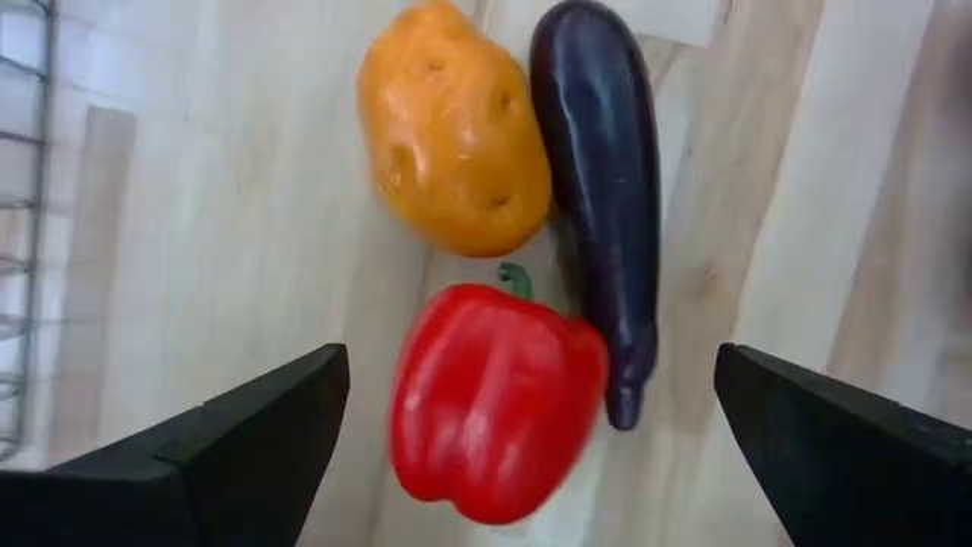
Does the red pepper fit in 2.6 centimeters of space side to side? no
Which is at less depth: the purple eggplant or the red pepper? the red pepper
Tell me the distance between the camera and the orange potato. approximately 16.0 centimeters
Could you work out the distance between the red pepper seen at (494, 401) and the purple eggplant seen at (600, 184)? approximately 8.7 centimeters
